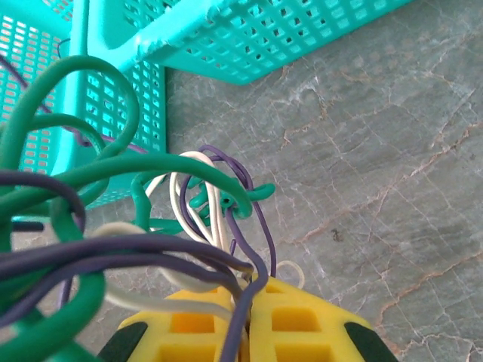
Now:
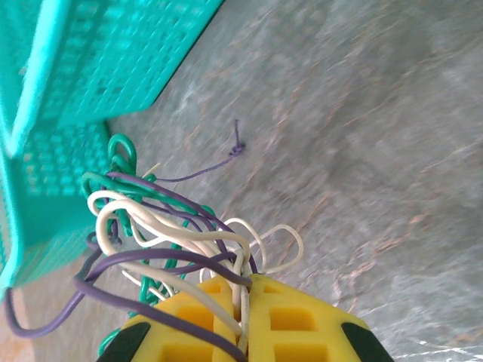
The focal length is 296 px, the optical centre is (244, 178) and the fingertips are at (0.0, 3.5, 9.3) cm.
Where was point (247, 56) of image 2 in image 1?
[411, 71]
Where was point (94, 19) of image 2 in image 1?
out of view
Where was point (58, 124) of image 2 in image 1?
[170, 57]
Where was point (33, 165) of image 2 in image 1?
[97, 95]
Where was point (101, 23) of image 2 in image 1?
out of view
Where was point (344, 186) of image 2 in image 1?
out of view
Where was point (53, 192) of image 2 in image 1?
[107, 135]
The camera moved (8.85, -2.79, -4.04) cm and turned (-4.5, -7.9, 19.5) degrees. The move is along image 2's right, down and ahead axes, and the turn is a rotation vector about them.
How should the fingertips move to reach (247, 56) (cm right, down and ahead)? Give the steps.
Same point in image 1: (411, 71)
Lens distortion: small
With the camera's turn undone = (411, 71) rotated by (4.5, 7.9, -19.5) degrees = (420, -31)
Parallax in x = 420 - 247 = 173 px
Pixels from centre = 420 - 244 = 176 px
Depth = (focal length * move right - pixels from centre * move ahead) / parallax = (296 * 8.85 - 176 * (-4.04)) / 173 = (2619.6 - (-711.04)) / 173 = 3330.64 / 173 = 19.3 cm
Right of the camera = (x - centre x) * depth / focal length = (247 - 244) * 19.3 / 296 = 0.2 cm
Down from the camera = (y - centre y) * depth / focal length = (56 - 178) * 19.3 / 296 = -8.0 cm
From the fingertips = (right, down, depth) - fingertips = (0.2, -8.0, 19.3) - (0.0, 3.5, 9.3) = (0.2, -11.5, 10.0) cm
Between the fingers? no
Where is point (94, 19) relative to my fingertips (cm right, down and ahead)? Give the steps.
Same point in image 1: out of view, so can't triangulate
Depth by eye: about 14.5 cm
Right of the camera = (x - centre x) * depth / focal length = (94 - 244) * 14.5 / 296 = -7.3 cm
Down from the camera = (y - centre y) * depth / focal length = (19 - 178) * 14.5 / 296 = -7.8 cm
From the fingertips = (right, down, depth) - fingertips = (-7.3, -7.8, 14.5) - (0.0, 3.5, 9.3) = (-7.3, -11.3, 5.2) cm
Between the fingers? no
